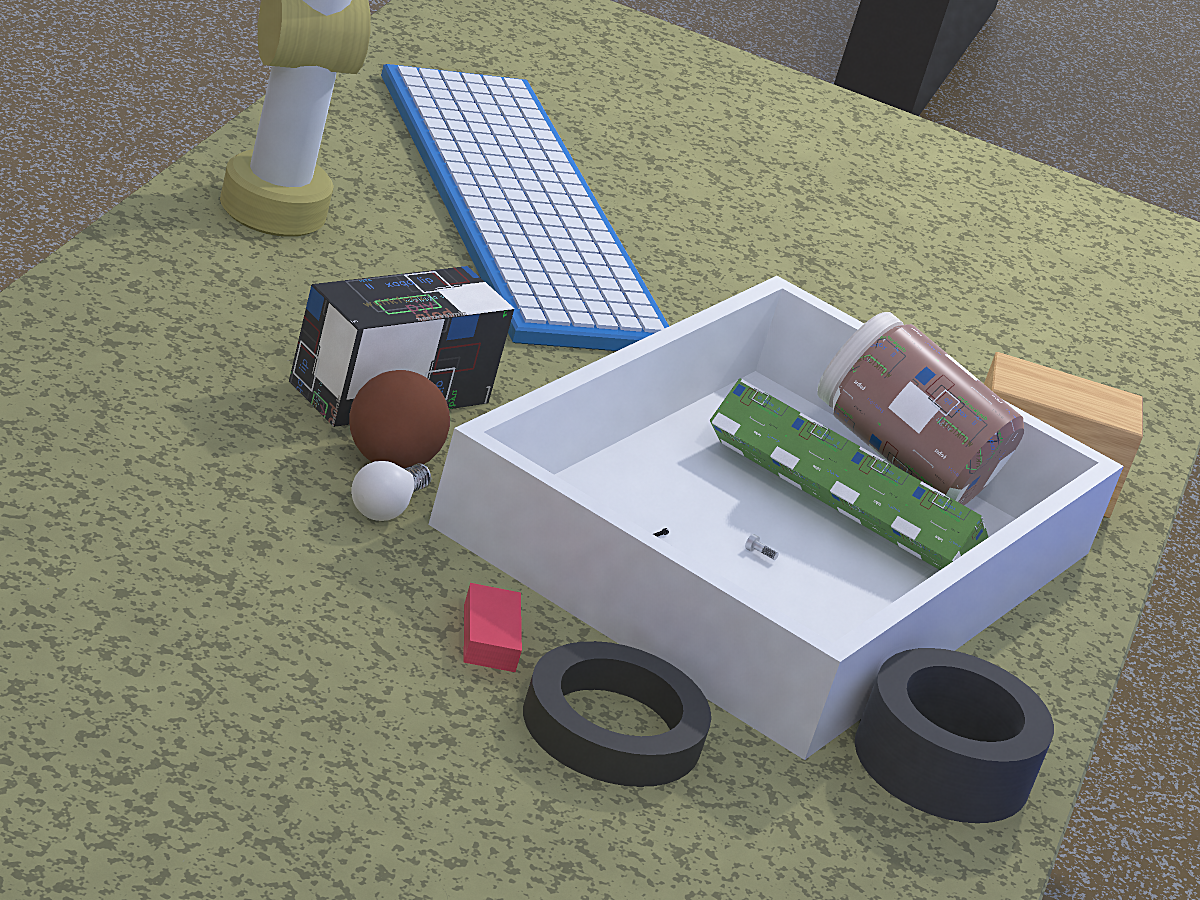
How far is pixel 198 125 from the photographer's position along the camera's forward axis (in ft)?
13.20

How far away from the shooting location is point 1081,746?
6.267ft

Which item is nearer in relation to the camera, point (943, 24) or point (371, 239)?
point (371, 239)

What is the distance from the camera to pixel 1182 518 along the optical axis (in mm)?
3783

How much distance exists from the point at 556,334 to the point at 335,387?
23.5 centimetres

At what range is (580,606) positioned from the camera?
1.88m

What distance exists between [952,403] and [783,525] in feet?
0.47

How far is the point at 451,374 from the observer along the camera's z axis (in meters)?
2.05

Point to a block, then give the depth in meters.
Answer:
(492,627), 1.824 meters

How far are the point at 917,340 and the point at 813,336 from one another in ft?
0.47

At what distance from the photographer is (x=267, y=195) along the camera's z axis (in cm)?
220.5

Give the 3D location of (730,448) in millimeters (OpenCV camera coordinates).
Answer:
(93, -1, 2119)

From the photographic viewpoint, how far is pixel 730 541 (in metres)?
2.01

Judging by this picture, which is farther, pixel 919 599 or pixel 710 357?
pixel 710 357

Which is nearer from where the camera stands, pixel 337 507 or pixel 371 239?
pixel 337 507

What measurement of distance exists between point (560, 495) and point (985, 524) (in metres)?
0.39

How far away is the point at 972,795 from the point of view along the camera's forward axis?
1.79 metres

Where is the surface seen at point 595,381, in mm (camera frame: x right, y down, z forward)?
(-3, -46, 2007)
